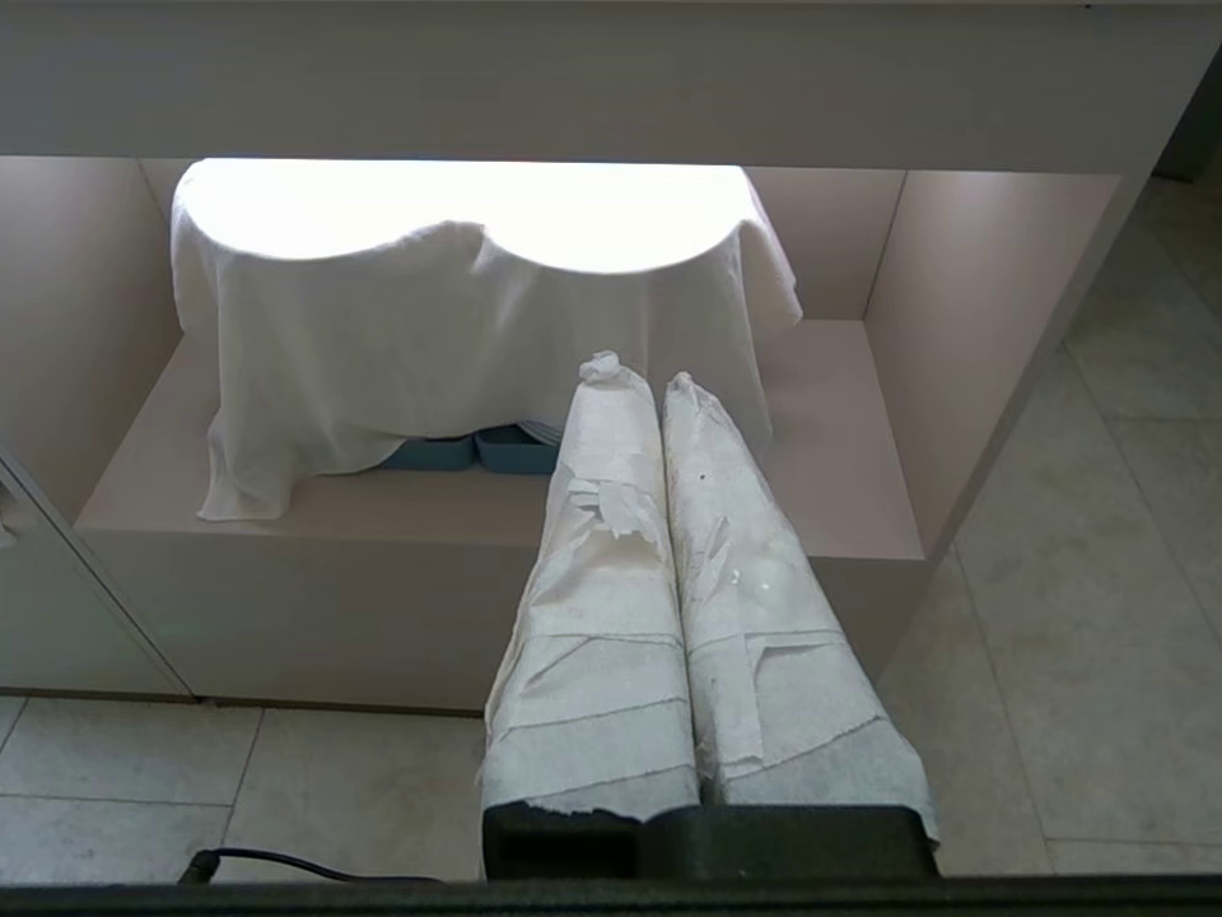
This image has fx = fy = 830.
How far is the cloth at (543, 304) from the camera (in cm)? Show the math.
Actual size ≈ 51.6 cm
Opposite edges: (215, 341), (793, 276)
Size in pixels = √((793 − 215)² + (341 − 276)²) = 582 px
Depth = focal length × actual size / size in pixels = 830 × 51.6 / 582 = 73.6 cm
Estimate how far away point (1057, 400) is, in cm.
142.9
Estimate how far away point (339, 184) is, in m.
0.711
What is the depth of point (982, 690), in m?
1.109
